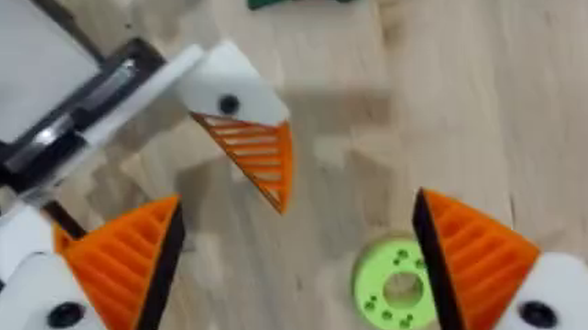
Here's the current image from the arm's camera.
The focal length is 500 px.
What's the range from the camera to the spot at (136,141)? approximately 43.6 centimeters
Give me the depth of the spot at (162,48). approximately 42.6 centimeters
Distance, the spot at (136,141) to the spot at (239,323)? approximately 19.3 centimeters
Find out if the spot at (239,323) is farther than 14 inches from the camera yes
